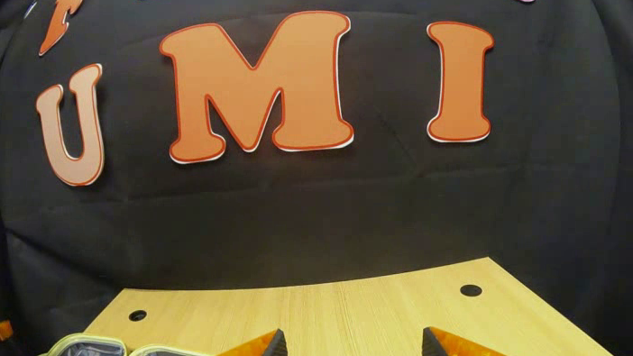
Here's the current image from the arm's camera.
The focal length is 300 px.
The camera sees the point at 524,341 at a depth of 35.5 centimeters.
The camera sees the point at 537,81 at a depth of 53.0 centimeters.
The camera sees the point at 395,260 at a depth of 65.9 centimeters.
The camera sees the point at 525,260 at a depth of 68.5 centimeters.
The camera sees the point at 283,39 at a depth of 47.6 centimeters.
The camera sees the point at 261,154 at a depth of 54.8 centimeters.
